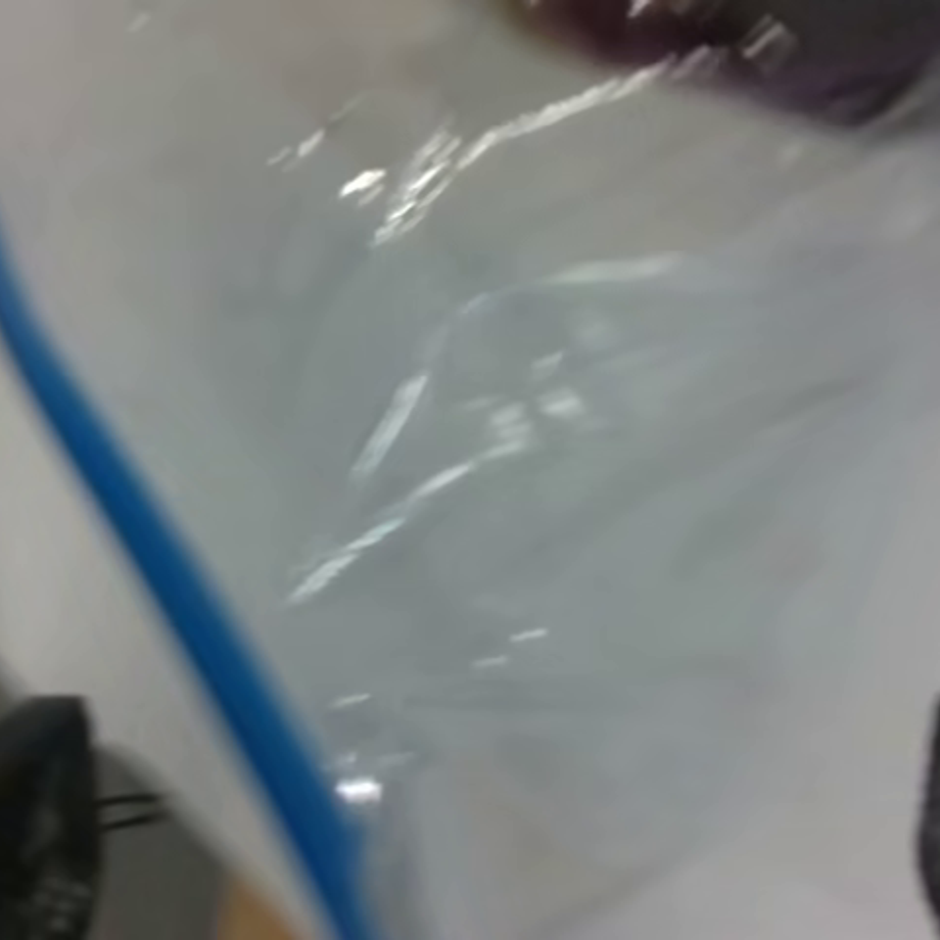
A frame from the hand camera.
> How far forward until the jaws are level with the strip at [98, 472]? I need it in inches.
approximately 11.2 in
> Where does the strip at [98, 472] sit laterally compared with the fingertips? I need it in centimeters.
13.1 cm left
